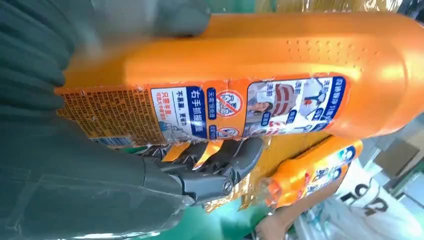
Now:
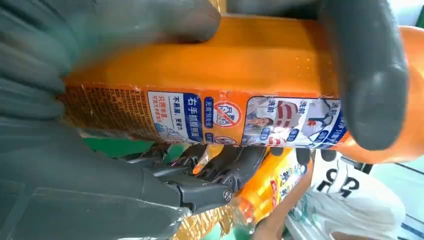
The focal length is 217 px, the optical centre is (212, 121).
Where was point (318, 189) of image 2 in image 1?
[342, 199]
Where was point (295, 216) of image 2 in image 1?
[307, 217]
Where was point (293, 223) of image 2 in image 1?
[302, 223]
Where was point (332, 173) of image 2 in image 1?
[362, 188]
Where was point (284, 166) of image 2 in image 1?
[323, 164]
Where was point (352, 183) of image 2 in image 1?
[380, 205]
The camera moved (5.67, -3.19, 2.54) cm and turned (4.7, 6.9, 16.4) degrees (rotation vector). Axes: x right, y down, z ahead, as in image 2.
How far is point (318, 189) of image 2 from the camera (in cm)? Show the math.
Same point in image 1: (342, 199)
Lens distortion: small
Without the rotation = (342, 199) rotated by (-4.7, -6.9, -16.4) degrees = (330, 178)
Shift in x = 330 - 318 = 12 px
Pixels from centre = 330 - 212 = 118 px
Depth = (focal length · move right - pixels from centre · move ahead) / shift = (217 · 5.67 - 118 · 2.54) / 12 = (1230.39 - 299.72) / 12 = 930.67 / 12 = 77.6 cm
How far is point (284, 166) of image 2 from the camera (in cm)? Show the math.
Same point in image 1: (323, 164)
Lens distortion: small
Without the rotation = (323, 164) rotated by (-4.7, -6.9, -16.4) degrees = (303, 151)
Shift in x = 303 - 284 = 19 px
Pixels from centre = 303 - 212 = 91 px
Depth = (focal length · move right - pixels from centre · move ahead) / shift = (217 · 5.67 - 91 · 2.54) / 19 = (1230.39 - 231.14) / 19 = 999.25 / 19 = 52.6 cm
